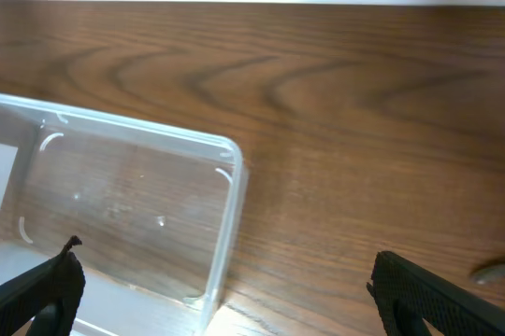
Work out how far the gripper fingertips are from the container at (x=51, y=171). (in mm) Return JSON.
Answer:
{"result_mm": 374}
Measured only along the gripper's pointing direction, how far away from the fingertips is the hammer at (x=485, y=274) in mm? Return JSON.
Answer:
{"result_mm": 127}
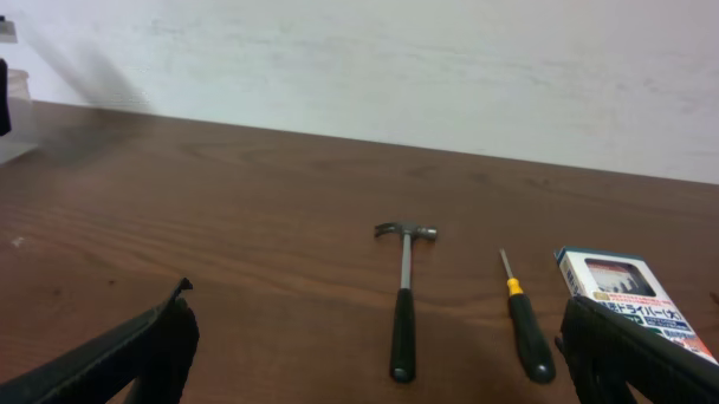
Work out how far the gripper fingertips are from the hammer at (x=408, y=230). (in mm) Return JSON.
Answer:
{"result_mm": 317}
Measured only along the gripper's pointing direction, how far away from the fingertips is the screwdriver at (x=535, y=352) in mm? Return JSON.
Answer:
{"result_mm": 135}
